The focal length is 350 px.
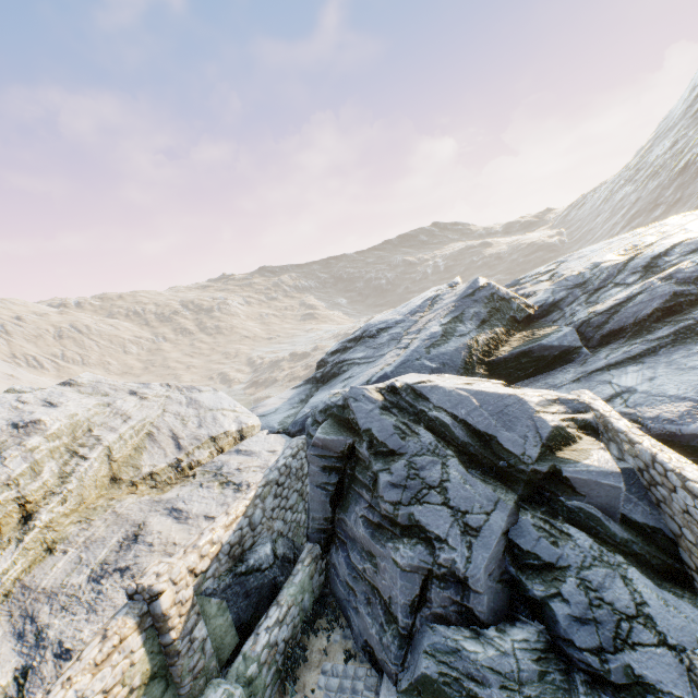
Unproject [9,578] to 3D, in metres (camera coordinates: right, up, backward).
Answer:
(-7.36, -4.97, -7.56)

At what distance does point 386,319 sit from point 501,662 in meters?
13.6

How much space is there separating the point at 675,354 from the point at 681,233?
23.8ft

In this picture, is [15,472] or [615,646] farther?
[15,472]

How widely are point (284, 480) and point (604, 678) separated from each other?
24.3 feet

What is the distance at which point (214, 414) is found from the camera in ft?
49.9

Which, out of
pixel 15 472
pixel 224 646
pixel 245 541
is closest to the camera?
pixel 224 646

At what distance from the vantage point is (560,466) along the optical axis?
674cm

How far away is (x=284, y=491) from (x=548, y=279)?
658 inches

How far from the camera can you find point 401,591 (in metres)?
6.30

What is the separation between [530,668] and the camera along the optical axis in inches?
203

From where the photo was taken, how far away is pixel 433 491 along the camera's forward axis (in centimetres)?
683

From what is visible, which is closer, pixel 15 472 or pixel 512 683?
pixel 512 683

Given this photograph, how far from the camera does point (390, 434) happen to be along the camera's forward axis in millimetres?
7949

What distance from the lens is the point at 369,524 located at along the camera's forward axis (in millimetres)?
7617

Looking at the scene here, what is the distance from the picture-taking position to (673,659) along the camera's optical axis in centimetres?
491

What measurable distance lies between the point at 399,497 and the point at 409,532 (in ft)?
2.07

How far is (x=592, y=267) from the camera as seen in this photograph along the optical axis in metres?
15.5

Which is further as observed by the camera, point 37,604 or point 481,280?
point 481,280

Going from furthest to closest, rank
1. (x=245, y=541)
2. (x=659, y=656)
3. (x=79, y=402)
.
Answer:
1. (x=79, y=402)
2. (x=245, y=541)
3. (x=659, y=656)

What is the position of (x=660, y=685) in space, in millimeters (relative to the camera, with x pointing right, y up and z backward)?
(4248, -4591, -4762)

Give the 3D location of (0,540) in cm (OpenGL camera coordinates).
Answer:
(-821, -451, -823)

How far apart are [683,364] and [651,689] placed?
27.0 ft
